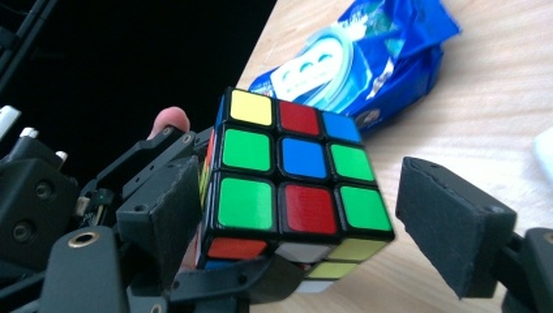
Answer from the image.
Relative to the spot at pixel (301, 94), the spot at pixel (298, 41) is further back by 0.159 m.
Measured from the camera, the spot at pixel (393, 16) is 0.230 m away.
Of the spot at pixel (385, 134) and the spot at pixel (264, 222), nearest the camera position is the spot at pixel (264, 222).
